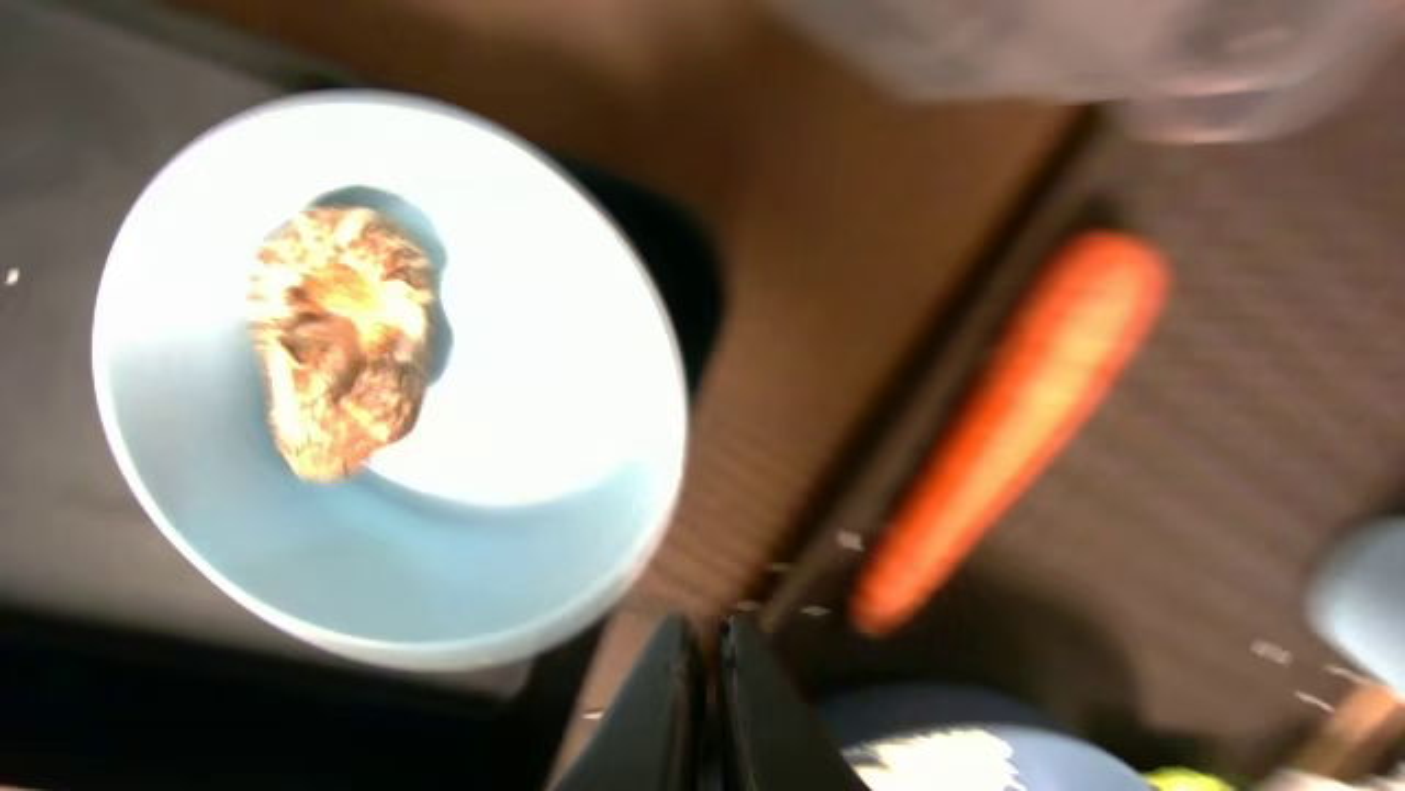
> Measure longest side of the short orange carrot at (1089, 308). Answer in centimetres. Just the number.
14.1
